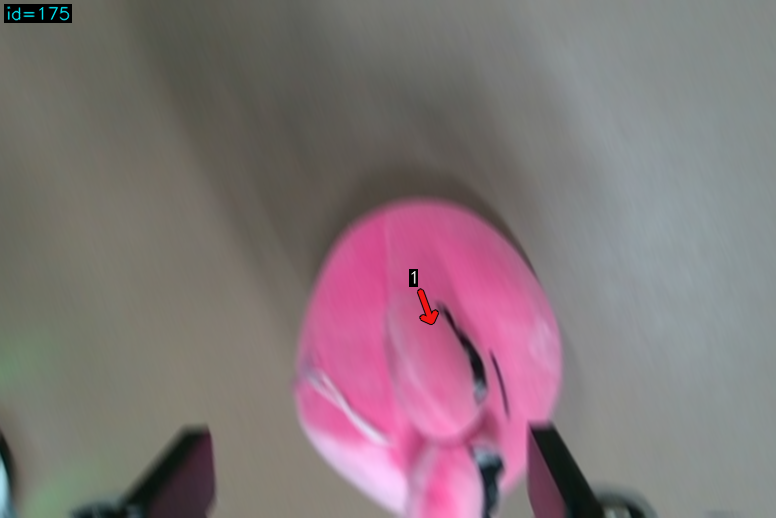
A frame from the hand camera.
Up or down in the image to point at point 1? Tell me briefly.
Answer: Up.
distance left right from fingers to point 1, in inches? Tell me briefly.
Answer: Around 0.8 inches to the right.
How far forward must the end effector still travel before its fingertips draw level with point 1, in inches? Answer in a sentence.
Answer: It's 2.1 inches.
